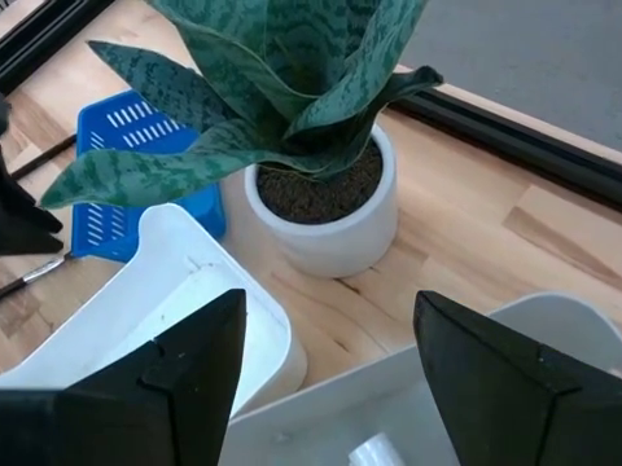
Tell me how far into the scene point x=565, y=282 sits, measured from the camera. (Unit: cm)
27.4
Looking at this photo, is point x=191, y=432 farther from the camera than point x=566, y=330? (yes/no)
no
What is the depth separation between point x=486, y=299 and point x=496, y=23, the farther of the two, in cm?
125.0
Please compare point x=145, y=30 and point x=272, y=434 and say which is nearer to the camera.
point x=272, y=434
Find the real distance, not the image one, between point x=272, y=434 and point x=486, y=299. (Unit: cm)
15.9
